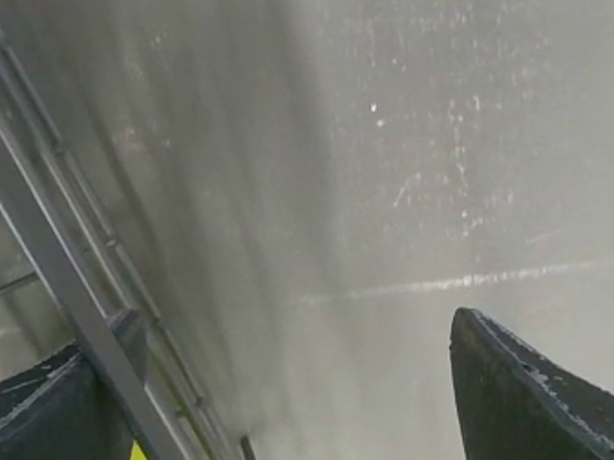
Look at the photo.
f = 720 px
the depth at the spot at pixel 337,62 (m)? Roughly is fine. 0.21
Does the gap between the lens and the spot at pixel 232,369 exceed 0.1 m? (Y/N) Y.
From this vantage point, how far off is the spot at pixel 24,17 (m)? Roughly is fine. 0.20
